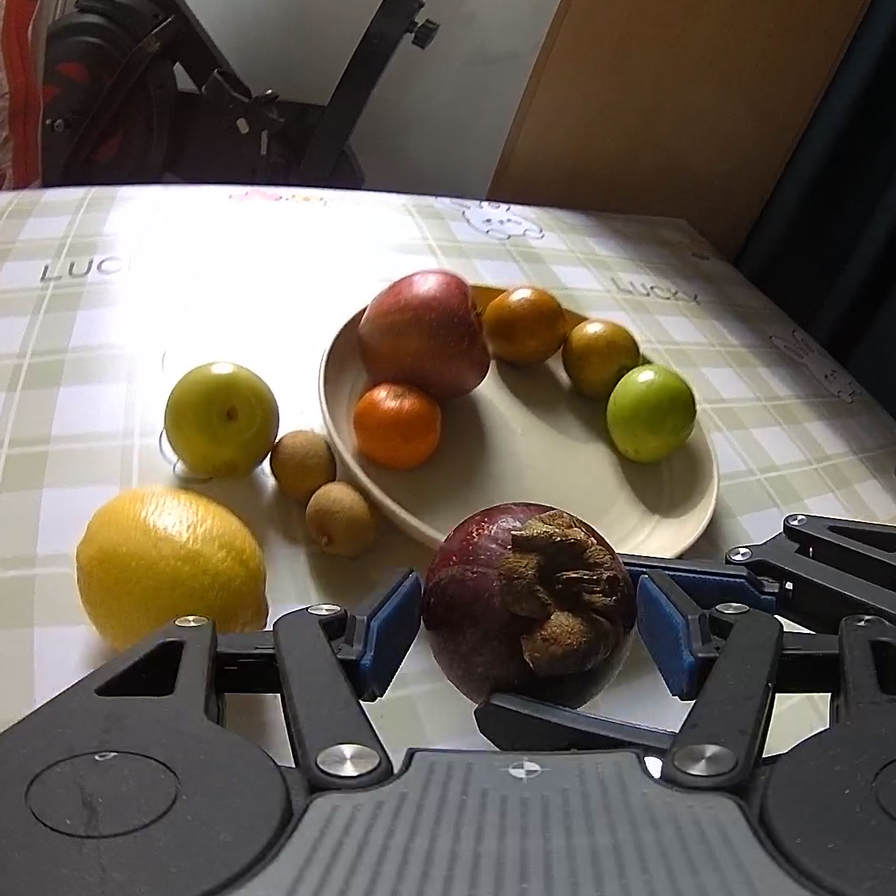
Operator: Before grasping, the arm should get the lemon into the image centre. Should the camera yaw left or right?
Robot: left
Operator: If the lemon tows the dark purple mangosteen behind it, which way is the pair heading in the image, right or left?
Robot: left
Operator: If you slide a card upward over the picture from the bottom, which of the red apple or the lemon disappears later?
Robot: the red apple
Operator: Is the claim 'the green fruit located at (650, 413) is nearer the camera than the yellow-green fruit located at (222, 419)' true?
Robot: no
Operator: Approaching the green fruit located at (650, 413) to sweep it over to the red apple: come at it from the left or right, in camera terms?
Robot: right
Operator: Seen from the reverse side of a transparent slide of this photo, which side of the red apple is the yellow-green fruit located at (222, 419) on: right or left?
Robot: right
